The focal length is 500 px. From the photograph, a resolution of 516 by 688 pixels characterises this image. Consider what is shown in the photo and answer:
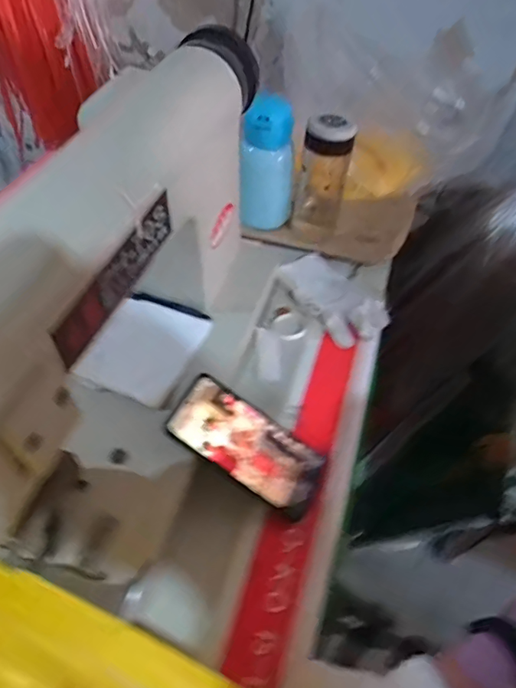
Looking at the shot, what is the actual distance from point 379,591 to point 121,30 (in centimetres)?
130.3

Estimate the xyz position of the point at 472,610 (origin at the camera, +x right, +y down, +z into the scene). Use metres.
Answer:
(0.460, 0.570, 1.072)

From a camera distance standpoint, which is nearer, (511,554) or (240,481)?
(240,481)

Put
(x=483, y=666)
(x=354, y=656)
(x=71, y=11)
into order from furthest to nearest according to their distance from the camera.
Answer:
(x=71, y=11) > (x=354, y=656) > (x=483, y=666)

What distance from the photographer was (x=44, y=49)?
903mm

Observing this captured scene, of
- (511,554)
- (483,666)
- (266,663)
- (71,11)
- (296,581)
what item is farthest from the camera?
(511,554)

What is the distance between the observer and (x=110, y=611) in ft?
1.303

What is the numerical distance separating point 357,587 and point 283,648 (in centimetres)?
78.7

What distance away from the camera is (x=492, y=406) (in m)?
0.936

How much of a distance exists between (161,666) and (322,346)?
37.6 cm

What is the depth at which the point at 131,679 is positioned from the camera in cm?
37.6

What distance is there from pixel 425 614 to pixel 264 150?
1018 millimetres

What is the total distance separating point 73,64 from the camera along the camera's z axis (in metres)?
0.936

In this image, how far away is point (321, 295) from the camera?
26.80 inches

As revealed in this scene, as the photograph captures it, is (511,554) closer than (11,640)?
No

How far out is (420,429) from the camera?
3.486ft

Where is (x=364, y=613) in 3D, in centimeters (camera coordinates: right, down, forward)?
(23.9, 60.2, 111.9)

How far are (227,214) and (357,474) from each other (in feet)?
2.599

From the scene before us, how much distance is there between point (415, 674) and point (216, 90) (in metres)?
0.544

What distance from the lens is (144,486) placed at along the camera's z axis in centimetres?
46.3

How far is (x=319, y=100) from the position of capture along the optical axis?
3.354ft

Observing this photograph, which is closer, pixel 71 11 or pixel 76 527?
pixel 76 527

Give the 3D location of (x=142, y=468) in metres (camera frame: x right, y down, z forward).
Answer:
(-0.111, 0.119, 0.480)
